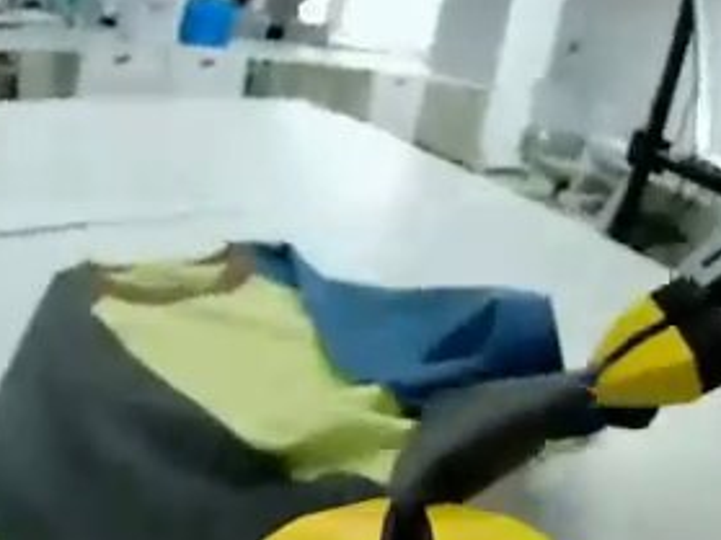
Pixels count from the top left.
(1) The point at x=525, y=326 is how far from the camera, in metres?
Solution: Roughly 0.266 metres
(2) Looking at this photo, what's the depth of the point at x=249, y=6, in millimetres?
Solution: Roughly 3790 millimetres
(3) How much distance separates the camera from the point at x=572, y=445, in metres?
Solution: Roughly 0.291 metres
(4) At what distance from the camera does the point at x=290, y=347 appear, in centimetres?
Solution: Roughly 33.3 centimetres
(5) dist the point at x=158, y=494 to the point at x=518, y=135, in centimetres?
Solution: Roughly 461.1 centimetres
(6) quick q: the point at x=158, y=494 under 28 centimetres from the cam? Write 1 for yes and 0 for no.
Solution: 1
